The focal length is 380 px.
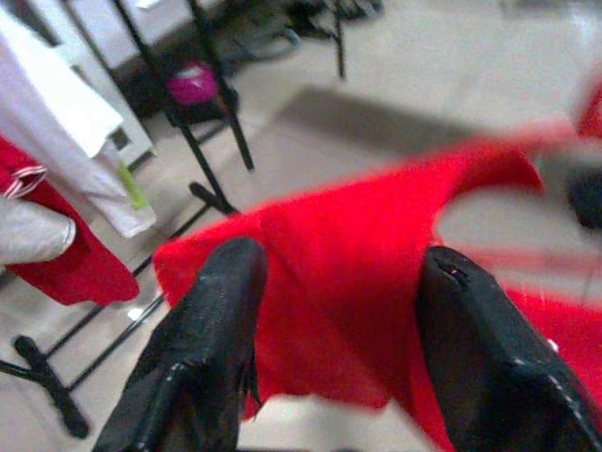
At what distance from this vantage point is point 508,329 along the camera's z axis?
6.3 cm

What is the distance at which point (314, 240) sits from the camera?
97 millimetres

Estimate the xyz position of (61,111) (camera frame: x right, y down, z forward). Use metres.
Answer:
(-0.367, -0.175, 0.576)

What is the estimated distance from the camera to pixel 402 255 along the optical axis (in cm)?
8.3

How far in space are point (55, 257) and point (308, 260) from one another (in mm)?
740

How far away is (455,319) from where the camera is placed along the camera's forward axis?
70 millimetres

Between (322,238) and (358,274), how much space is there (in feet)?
0.045

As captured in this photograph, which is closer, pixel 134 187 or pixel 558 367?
pixel 558 367

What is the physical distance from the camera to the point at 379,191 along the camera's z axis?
9.4 cm

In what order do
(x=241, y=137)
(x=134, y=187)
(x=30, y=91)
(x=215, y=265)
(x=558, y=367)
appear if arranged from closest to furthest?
(x=558, y=367) < (x=215, y=265) < (x=30, y=91) < (x=134, y=187) < (x=241, y=137)

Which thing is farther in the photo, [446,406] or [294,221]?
[294,221]

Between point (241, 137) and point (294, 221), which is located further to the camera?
point (241, 137)

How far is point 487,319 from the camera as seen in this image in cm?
6.4

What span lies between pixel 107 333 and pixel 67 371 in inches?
4.76

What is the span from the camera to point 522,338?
0.061 meters

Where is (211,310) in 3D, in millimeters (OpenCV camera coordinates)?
(-16, 14, 66)

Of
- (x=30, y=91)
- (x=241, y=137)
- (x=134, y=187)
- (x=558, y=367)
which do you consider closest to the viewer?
(x=558, y=367)

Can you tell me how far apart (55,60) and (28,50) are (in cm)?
3.5

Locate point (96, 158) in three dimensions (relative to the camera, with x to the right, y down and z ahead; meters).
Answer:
(-0.365, -0.121, 0.671)

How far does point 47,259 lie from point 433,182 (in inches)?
30.07

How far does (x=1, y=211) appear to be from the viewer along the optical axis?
1.885 ft

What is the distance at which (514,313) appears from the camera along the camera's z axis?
0.066 meters

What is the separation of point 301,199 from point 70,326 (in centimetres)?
110.7
